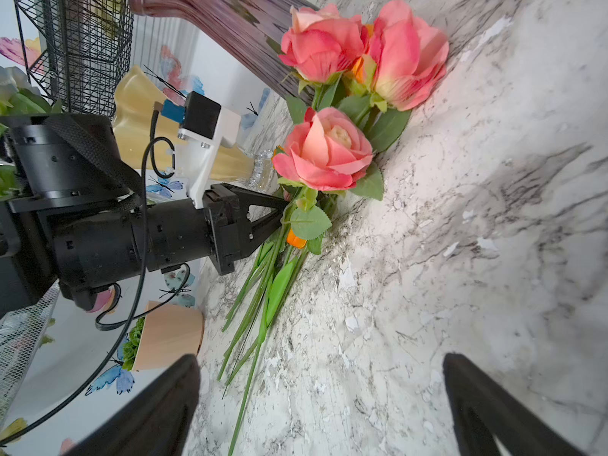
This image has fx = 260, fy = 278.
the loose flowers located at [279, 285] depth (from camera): 0.307 meters
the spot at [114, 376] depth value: 0.654 meters
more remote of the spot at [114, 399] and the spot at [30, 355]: the spot at [114, 399]
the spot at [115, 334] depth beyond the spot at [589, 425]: 0.595 meters
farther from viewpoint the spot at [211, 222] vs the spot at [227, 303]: the spot at [227, 303]
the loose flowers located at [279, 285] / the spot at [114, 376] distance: 0.623 meters
